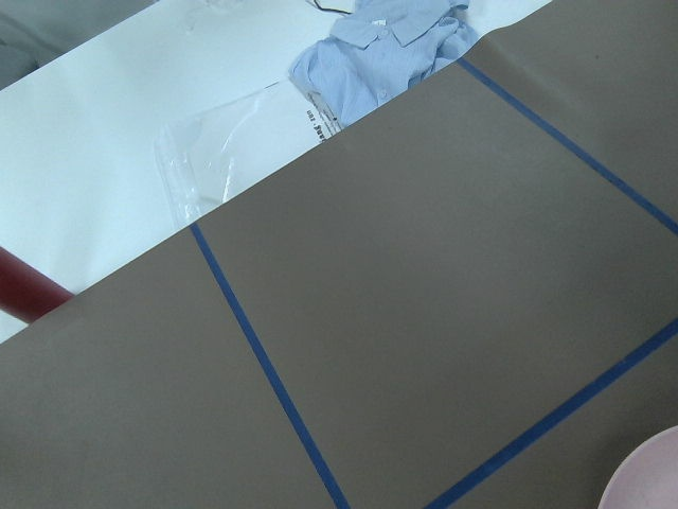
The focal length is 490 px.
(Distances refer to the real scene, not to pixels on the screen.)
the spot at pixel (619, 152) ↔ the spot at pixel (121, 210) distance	0.685 m
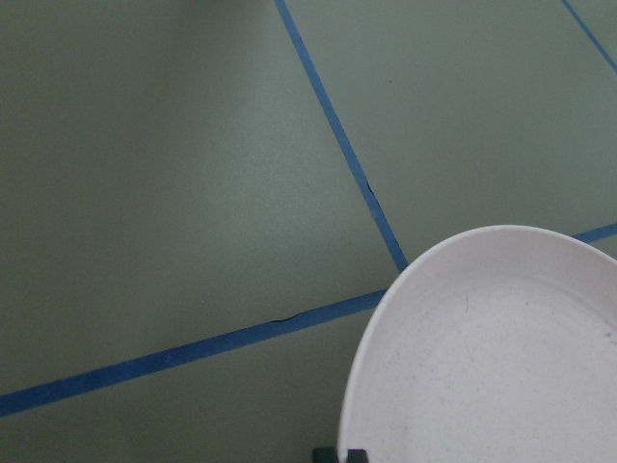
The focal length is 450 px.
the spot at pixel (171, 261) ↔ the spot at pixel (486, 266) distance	0.188 m
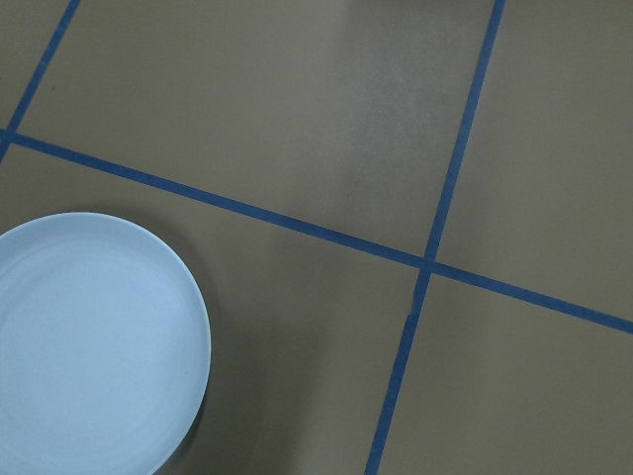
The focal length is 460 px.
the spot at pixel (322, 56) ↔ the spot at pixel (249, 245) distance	0.197 m
